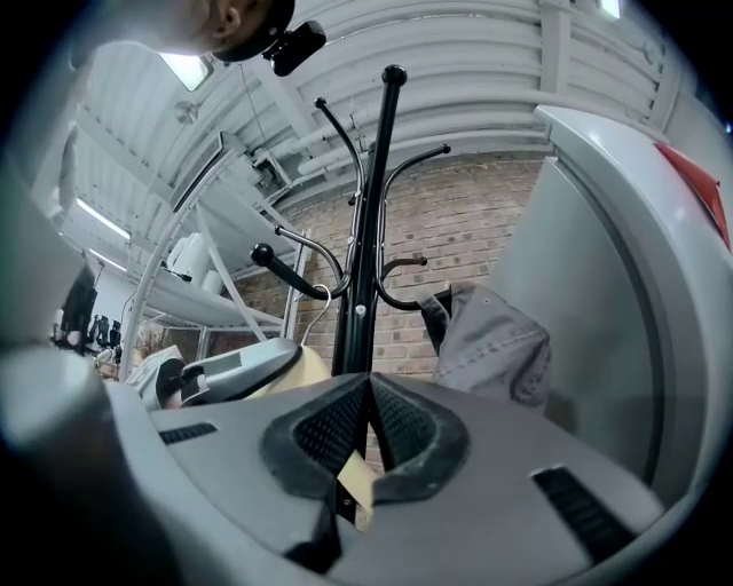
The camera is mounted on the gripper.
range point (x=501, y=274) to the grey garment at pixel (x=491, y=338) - 13.1 inches
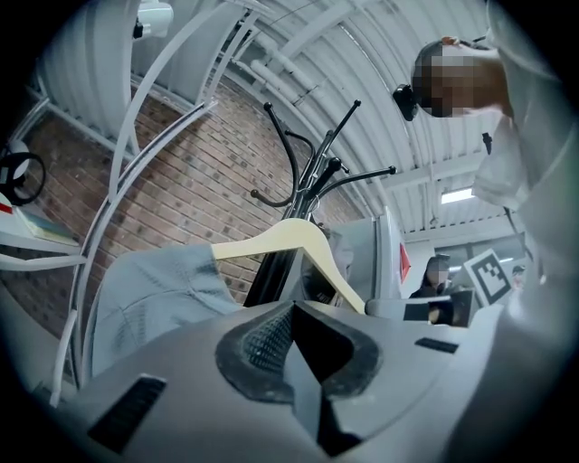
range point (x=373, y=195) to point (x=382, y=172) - 64.8 inches
